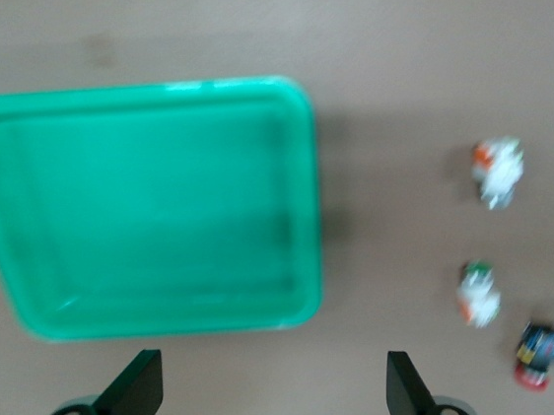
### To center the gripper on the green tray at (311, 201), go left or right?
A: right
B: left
A

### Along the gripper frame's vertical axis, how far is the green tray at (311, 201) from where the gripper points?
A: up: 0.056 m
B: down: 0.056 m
A

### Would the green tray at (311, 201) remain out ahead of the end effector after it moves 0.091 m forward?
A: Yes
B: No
A

